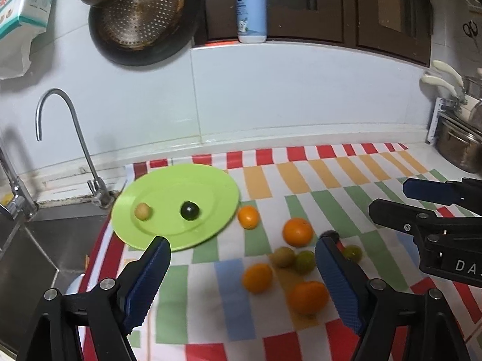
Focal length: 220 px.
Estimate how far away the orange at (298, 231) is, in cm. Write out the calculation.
Real span ≈ 4.0 cm
Endpoints: (283, 226), (312, 237)
Apparent span = √((312 − 283)² + (237 − 226)²) = 31 px
Distance from the camera = focal length × real span / apparent span = 220 × 4.0 / 31 = 28.4 cm
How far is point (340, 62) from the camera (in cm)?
40.5
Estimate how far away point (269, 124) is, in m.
0.470
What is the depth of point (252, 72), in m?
0.400
